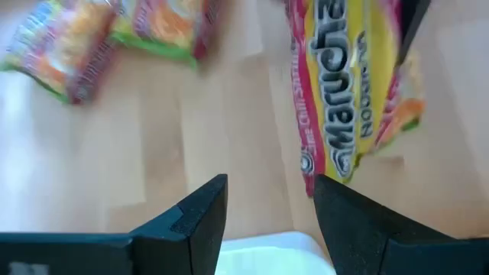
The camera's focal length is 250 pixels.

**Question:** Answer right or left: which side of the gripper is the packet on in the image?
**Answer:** left

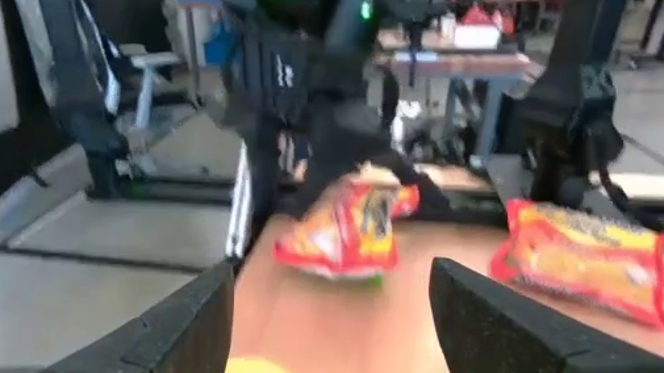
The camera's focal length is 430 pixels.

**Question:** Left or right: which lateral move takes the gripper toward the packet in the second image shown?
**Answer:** right

